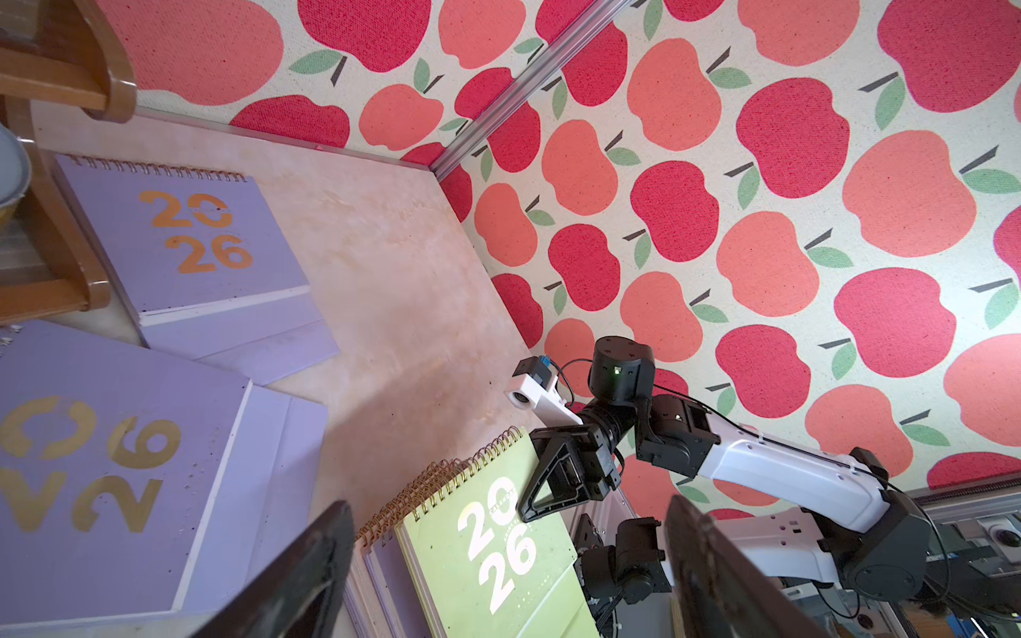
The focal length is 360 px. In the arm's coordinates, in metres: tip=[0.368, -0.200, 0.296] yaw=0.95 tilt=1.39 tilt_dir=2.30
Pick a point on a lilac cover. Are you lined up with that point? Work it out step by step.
Lilac cover: at (108, 570)
Spot straight below the gripper: (158, 631)
Gap right in the image ≈ -0.042 m
Gap up in the image ≈ 0.022 m
Image right, in the arm's axes = (cos(yaw), sin(yaw)) = (cos(0.95), sin(0.95)) = (0.582, 0.813)
Image up, in the arm's axes = (-sin(yaw), cos(yaw)) = (-0.813, 0.582)
Move = gap right · image right + gap up · image up = -0.042 · (0.582, 0.813) + 0.022 · (-0.813, 0.582) = (-0.042, -0.021) m
Target = tip + move = (0.368, -0.200) + (-0.042, -0.021) = (0.326, -0.221) m
Length of the move = √((-0.042)² + (-0.021)²) = 0.047 m
Lined up (within 0.02 m)? 0.047 ≥ 0.02, so no
